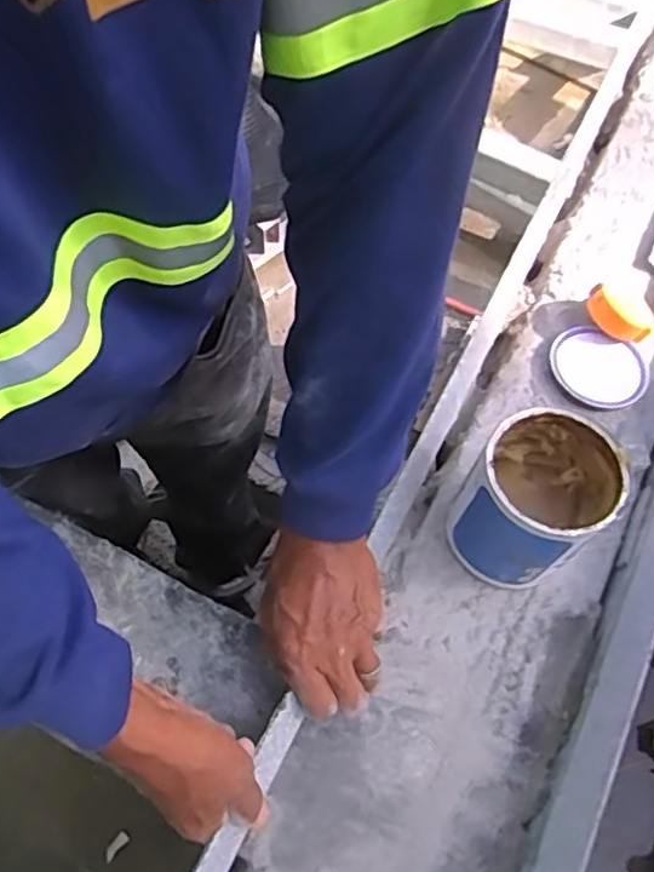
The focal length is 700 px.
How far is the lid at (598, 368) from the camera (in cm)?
65.8
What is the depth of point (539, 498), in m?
0.495
